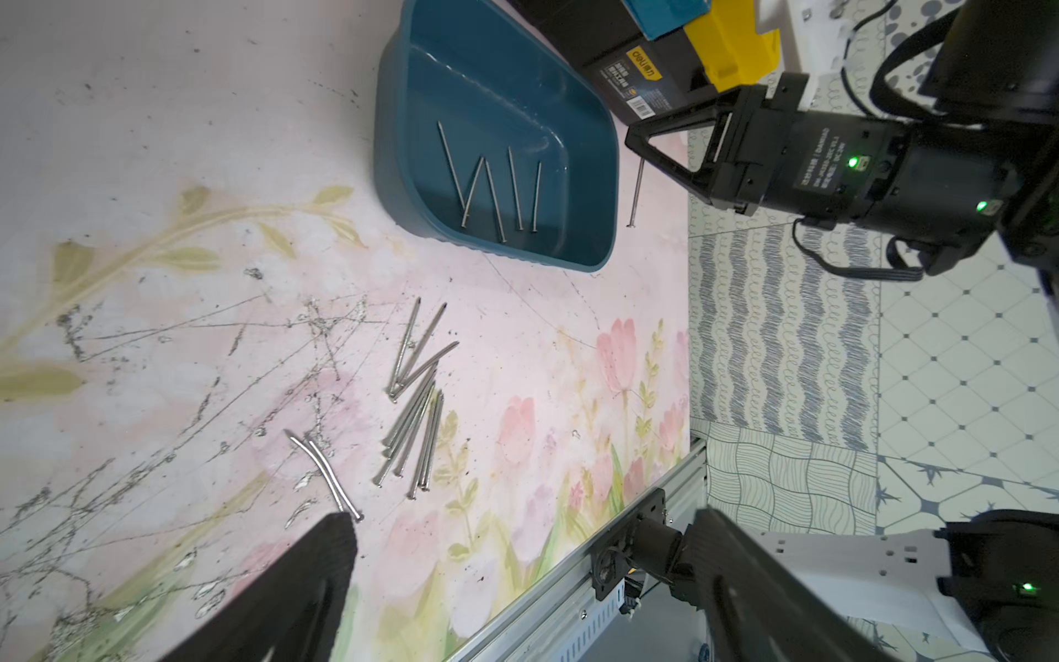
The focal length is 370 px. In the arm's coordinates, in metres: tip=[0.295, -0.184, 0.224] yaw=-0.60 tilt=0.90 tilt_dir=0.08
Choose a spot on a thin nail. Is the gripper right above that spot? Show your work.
Thin nail: at (487, 164)
Where the gripper would land: (298, 417)
Gap right in the image: about 0.147 m
Gap up in the image: about 0.200 m
Image right, in the arm's axes = (cos(yaw), sin(yaw)) = (cos(-0.60), sin(-0.60)) = (0.825, -0.565)
Image up, in the arm's axes = (-sin(yaw), cos(yaw)) = (0.565, 0.825)
Move = gap right * image right + gap up * image up = 0.147 * (0.825, -0.565) + 0.200 * (0.565, 0.825) = (0.234, 0.082) m
Goal = tip + move = (0.295, -0.184) + (0.234, 0.082) = (0.529, -0.102) m
Length of the move = sqrt(0.234^2 + 0.082^2) = 0.248 m
Lined up (within 0.02 m)? 0.248 >= 0.02, so no
